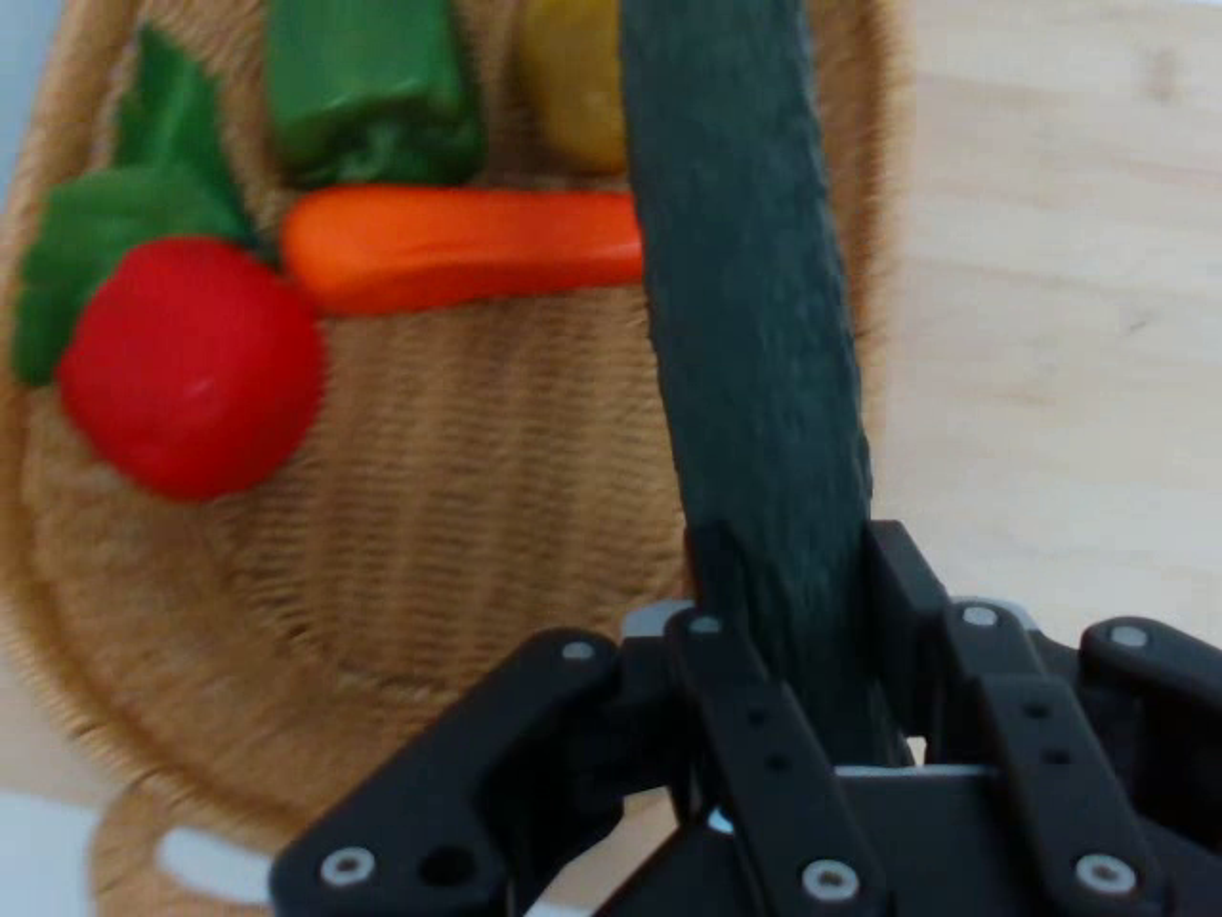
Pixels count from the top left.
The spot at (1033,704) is 25.5 centimeters above the work surface.
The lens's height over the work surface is 38.1 centimeters.
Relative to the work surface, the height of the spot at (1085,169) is 0.0 centimeters.
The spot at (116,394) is 7.1 centimeters above the work surface.
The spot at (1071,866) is 27.8 centimeters above the work surface.
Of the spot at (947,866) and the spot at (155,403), the spot at (155,403) is lower.
